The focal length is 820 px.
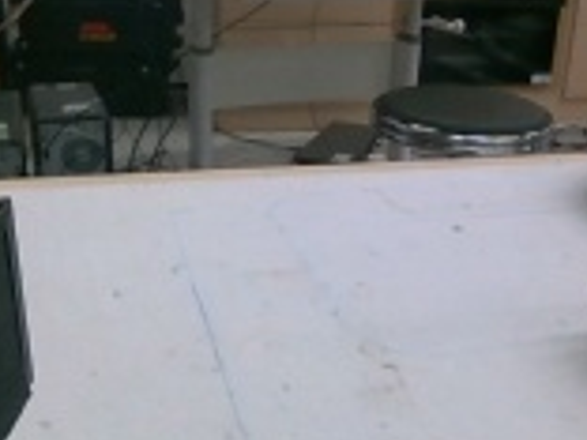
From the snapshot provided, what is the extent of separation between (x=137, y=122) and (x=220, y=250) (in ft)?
8.150

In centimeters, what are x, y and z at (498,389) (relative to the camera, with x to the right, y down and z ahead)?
(7.3, 6.0, 29.1)

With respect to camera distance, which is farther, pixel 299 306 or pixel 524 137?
pixel 524 137

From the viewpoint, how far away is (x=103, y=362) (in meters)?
0.301

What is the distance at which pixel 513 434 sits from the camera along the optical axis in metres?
0.267

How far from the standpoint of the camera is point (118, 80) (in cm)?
281.2

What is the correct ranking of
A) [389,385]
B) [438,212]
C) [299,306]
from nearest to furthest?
[389,385] → [299,306] → [438,212]

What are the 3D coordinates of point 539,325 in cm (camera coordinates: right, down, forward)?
(10.1, 4.3, 33.3)

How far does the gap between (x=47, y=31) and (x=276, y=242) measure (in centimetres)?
255.5

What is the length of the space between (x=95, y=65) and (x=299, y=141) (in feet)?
2.447

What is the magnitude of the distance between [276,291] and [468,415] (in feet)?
0.357

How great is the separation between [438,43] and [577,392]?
105.98 inches

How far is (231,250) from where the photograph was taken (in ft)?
1.294

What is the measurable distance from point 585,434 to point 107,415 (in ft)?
0.516

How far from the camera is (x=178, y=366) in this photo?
0.300m

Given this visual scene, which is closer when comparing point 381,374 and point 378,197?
point 381,374

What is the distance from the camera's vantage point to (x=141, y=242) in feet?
1.305

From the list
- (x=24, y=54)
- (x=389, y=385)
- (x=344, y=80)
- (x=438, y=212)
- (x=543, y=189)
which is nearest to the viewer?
(x=389, y=385)

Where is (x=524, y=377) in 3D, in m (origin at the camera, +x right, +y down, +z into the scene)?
(0.085, 0.058, 0.298)

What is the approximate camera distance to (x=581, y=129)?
2927 mm

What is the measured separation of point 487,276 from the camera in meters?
0.376

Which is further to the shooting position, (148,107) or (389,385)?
(148,107)

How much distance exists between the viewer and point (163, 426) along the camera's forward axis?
268 mm
